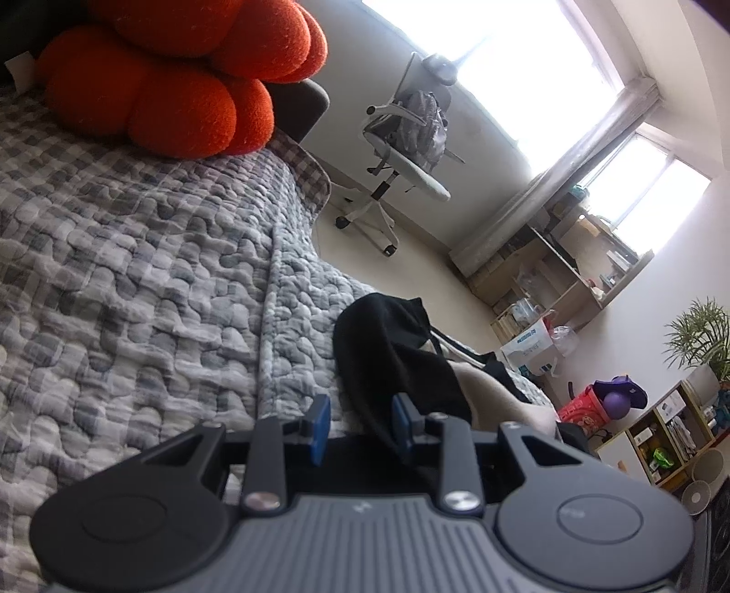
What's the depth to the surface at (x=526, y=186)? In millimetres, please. 2167 millimetres
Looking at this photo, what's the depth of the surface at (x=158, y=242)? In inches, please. 8.2 inches
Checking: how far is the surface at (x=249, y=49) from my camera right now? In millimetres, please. 250 millimetres
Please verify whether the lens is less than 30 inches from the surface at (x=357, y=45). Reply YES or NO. NO
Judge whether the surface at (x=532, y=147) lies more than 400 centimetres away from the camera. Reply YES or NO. NO
